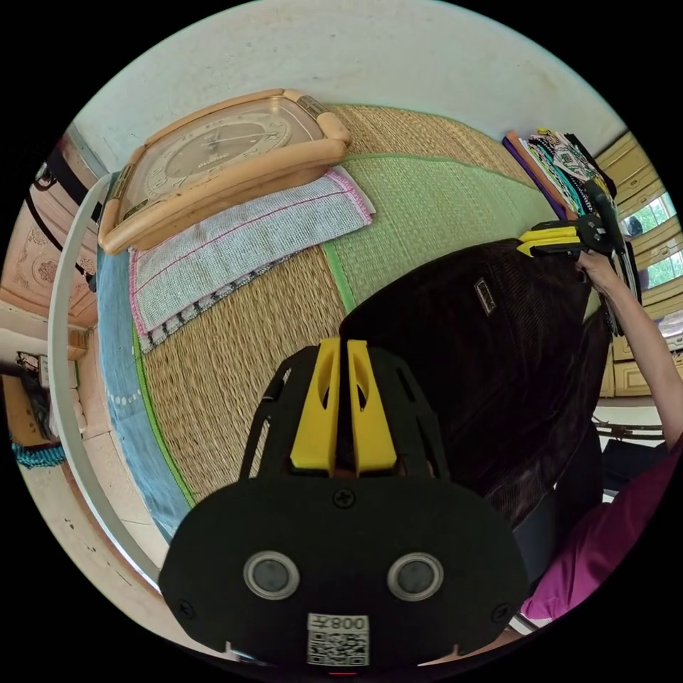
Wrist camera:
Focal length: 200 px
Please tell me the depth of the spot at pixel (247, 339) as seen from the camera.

20.0 centimetres

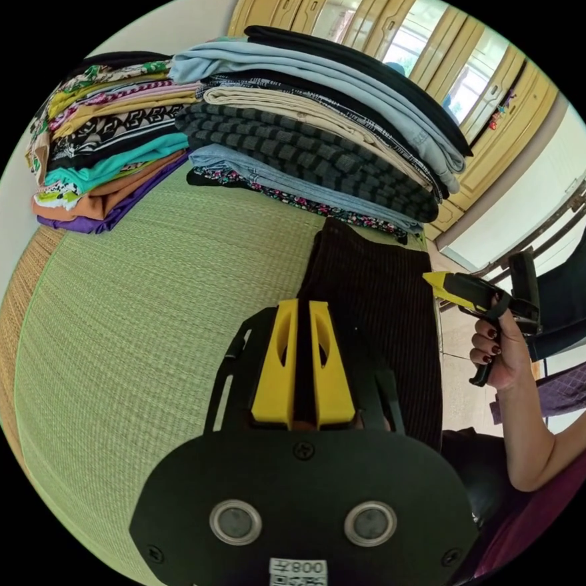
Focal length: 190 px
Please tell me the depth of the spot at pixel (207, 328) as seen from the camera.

19.6 centimetres

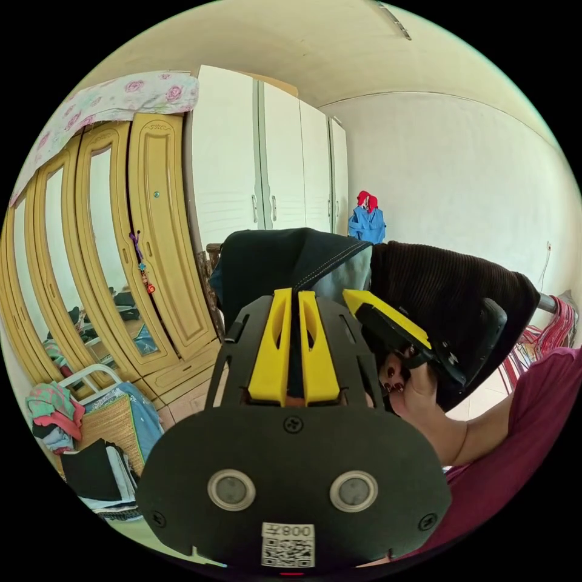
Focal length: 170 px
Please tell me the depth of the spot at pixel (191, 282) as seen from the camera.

131.3 centimetres

